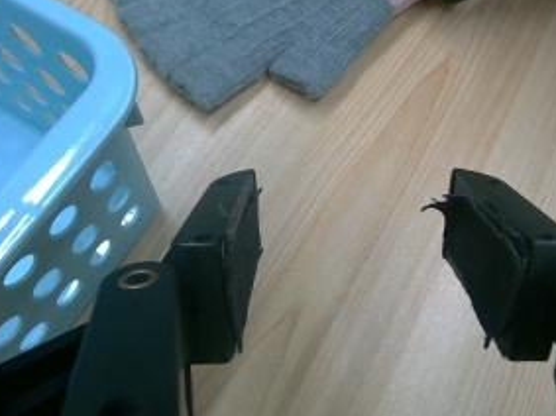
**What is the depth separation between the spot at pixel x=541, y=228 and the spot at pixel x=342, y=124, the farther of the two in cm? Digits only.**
11.8

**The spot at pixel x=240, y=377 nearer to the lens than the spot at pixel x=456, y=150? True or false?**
True.

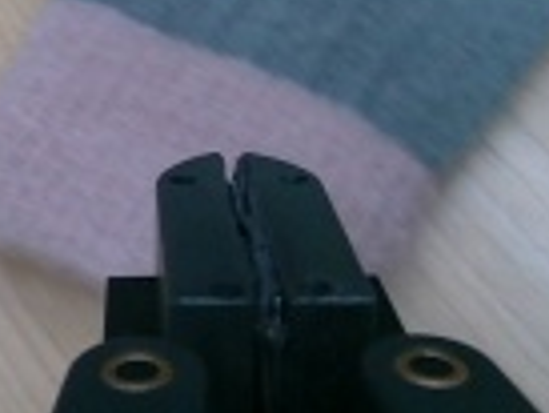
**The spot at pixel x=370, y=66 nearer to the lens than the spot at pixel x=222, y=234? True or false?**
False.

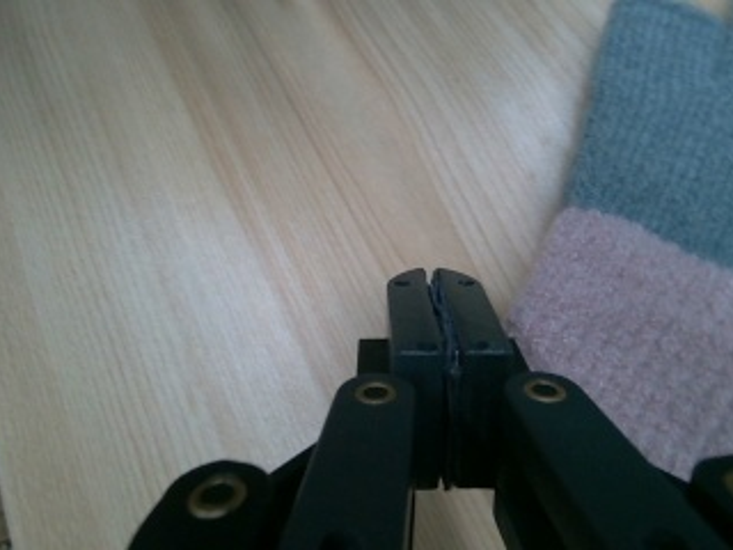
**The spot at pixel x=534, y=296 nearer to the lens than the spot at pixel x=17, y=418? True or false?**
True.

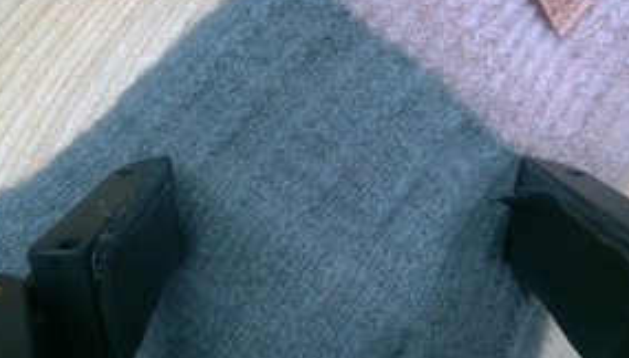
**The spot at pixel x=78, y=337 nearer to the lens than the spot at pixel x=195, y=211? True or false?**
True.

